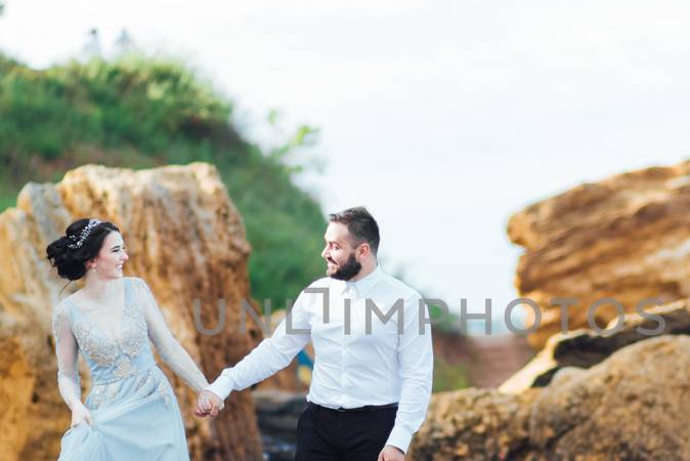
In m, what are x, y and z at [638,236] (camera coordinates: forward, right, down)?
(30.94, 6.28, 0.12)

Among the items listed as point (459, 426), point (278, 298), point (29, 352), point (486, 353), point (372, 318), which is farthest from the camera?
point (486, 353)

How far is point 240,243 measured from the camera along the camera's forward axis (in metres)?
15.0

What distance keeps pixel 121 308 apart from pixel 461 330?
28.2 m

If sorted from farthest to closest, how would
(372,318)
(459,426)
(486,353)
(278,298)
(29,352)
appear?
(486,353)
(278,298)
(459,426)
(29,352)
(372,318)

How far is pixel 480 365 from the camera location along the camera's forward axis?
33817mm

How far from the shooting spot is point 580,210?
31602 millimetres

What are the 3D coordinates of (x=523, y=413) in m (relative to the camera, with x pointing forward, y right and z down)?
(14.24, 1.76, 1.80)

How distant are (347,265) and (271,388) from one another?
50.0 ft

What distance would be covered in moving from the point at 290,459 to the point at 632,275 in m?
14.3

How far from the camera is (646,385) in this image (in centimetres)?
1298

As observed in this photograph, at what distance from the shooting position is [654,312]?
1854 cm

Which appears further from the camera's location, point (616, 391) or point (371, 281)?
point (616, 391)

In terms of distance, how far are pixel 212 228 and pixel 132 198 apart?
0.90m

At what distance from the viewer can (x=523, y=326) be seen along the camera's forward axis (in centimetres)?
3263

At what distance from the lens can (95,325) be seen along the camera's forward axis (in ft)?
22.6

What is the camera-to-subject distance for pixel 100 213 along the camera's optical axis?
14.5m

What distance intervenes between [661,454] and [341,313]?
713cm

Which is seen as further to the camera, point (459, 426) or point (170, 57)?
point (170, 57)

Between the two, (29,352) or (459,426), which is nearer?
(29,352)

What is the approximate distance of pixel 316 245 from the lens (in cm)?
3207

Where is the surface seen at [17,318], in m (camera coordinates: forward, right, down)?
(11.81, -2.61, 0.71)

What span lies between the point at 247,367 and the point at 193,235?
7.93 metres
